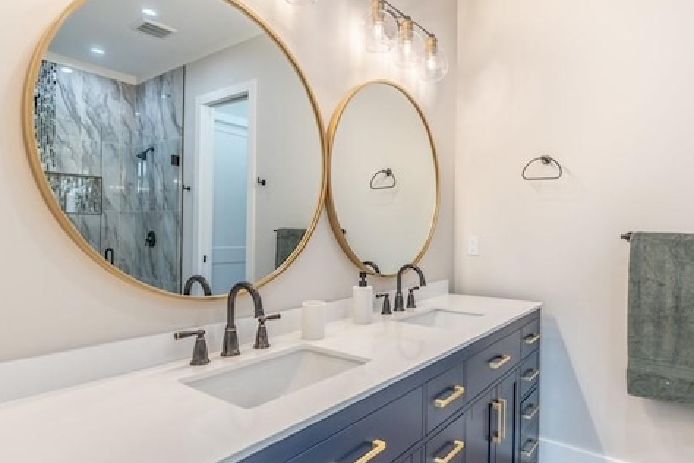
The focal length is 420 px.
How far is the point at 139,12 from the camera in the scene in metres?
1.16

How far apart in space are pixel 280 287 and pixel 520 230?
1375 millimetres

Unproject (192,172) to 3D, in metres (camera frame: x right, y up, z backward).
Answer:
(-0.44, 0.17, -1.28)

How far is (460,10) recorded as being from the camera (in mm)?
2457

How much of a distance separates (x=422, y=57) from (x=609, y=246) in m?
1.30

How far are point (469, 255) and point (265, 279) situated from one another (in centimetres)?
139

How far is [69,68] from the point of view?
1.04 meters

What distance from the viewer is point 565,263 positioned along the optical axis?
2026 millimetres

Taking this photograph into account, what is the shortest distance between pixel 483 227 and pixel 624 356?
0.94 meters

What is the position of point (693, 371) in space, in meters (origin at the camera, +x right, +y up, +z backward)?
(1.43, -0.58, -1.59)

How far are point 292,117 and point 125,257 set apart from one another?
28.5 inches

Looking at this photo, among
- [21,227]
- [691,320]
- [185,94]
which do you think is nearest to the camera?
[21,227]

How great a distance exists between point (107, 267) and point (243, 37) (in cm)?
80

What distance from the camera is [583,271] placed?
1974mm

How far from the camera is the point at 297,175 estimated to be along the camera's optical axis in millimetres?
1559

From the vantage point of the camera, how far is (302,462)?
31.8 inches

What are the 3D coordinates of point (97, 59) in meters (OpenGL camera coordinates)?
(-0.59, 0.41, -1.09)

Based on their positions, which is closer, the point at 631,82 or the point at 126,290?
the point at 126,290

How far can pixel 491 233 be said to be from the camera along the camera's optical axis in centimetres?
230

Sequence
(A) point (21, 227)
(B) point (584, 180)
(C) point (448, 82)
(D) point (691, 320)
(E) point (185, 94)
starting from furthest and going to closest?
(C) point (448, 82) > (B) point (584, 180) > (D) point (691, 320) > (E) point (185, 94) > (A) point (21, 227)

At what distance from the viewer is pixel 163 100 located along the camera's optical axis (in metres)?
1.21

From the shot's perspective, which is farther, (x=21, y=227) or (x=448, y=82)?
(x=448, y=82)

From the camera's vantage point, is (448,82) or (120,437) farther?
(448,82)
